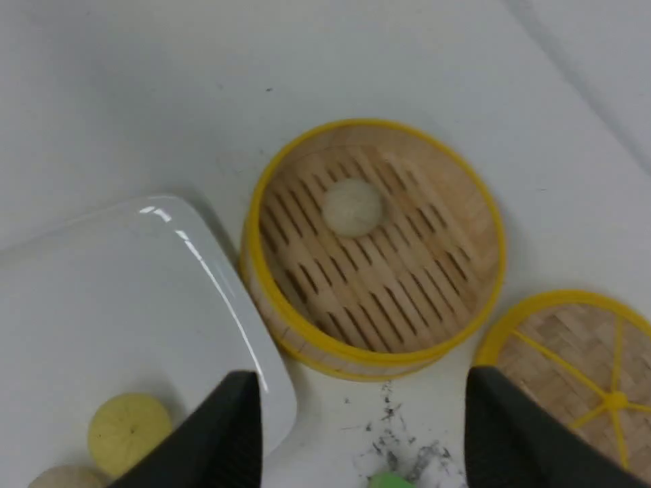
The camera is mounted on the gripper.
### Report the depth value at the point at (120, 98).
58.5 centimetres

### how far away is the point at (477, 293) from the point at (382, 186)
13.1 centimetres

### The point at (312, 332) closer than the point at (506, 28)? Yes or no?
yes

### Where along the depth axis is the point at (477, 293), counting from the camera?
53.1 centimetres

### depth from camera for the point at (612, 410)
50.9 centimetres

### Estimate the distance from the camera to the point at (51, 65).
58.5 centimetres

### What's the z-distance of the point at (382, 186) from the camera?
56.9 centimetres

